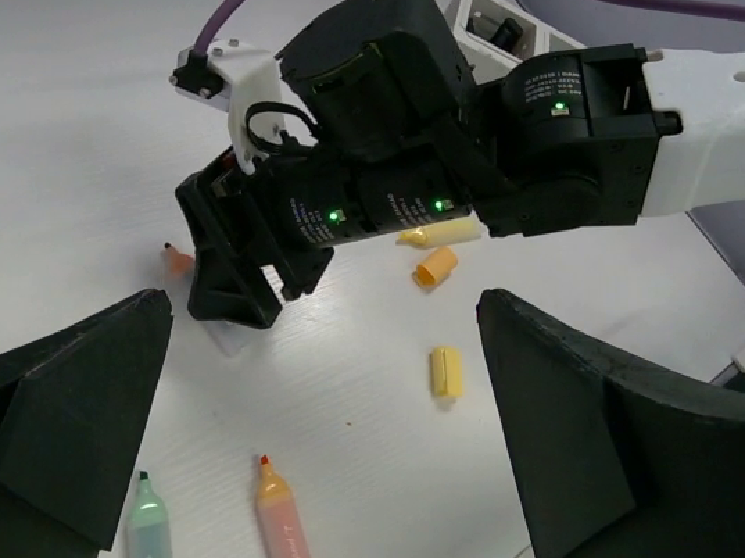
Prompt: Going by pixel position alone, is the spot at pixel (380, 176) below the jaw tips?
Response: No

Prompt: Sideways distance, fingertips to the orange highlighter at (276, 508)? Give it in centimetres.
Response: Left 3.7 centimetres

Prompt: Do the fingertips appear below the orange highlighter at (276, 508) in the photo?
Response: No

